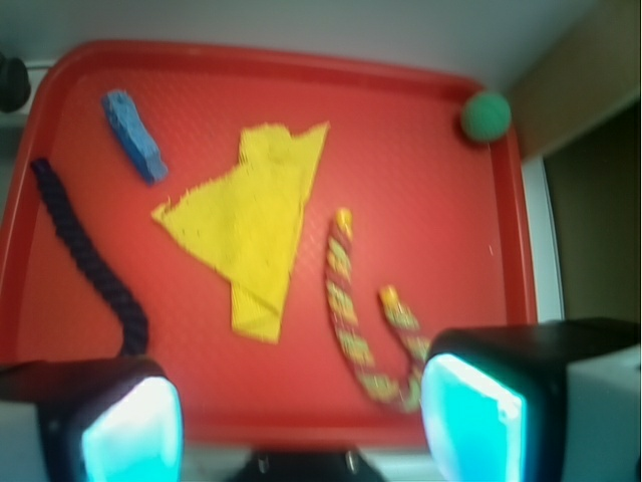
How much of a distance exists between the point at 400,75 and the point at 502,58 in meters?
0.092

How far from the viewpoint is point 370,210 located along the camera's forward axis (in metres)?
0.273

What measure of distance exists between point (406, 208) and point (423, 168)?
0.137ft

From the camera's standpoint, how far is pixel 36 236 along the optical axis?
235 mm

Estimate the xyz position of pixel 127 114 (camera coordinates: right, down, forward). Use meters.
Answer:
(-0.130, -0.096, 0.236)

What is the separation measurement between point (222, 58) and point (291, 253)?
17.5cm

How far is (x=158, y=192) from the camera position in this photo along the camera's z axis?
0.830 feet

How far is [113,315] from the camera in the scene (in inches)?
9.14

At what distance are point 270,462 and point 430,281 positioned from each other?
179 mm

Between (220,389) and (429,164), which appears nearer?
(220,389)

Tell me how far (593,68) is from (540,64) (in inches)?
2.21

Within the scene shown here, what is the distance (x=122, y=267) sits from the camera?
23.9 cm

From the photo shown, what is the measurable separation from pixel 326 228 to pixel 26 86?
28.4cm

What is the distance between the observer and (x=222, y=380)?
0.234 meters

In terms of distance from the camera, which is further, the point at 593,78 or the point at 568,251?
the point at 568,251

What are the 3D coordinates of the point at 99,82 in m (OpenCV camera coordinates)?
(-0.173, -0.138, 0.265)

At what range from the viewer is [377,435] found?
9.03 inches

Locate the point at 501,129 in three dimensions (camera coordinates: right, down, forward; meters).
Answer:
(0.175, -0.104, 0.284)

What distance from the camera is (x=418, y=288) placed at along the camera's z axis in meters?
0.266

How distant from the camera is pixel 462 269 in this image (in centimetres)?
27.5

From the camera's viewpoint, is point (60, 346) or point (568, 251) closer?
point (60, 346)
